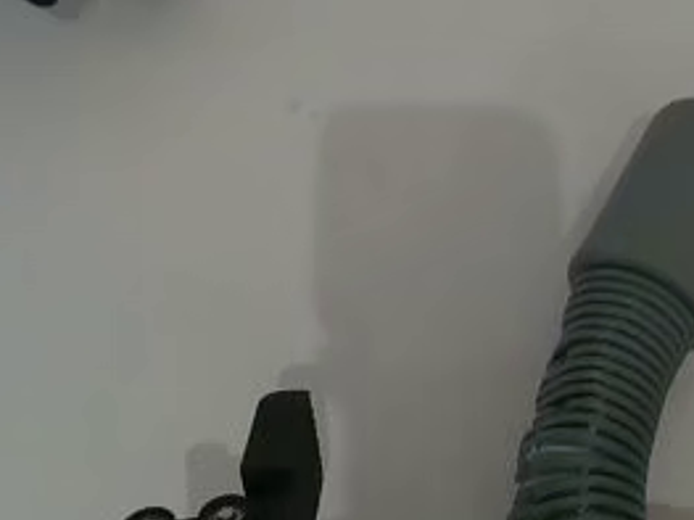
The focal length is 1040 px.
Prompt: Assess if point x=618, y=500 is at a larger distance from the camera than point x=676, y=59.
1) Yes 2) No
Response: 2

Prompt: How far away does point x=344, y=172 sit from the point where this was shot?
1) 11.2 cm 2) 39.5 cm 3) 21.0 cm
Response: 3

Prompt: What's the camera's distance to point x=9, y=262?
1) 10.3 cm 2) 2.4 cm 3) 21.2 cm 4) 5.0 cm
Response: 3

Prompt: Q: distance between point x=478, y=410 and point x=563, y=175?
1) 5.1 cm 2) 2.5 cm
Response: 1

Prompt: Now find how far point x=676, y=59 is from point x=344, y=172.
1) 7.4 cm 2) 4.2 cm
Response: 1

Prompt: What is the Euclidean distance between point x=618, y=500 and point x=25, y=394?
1) 21.4 cm 2) 11.1 cm
Response: 2

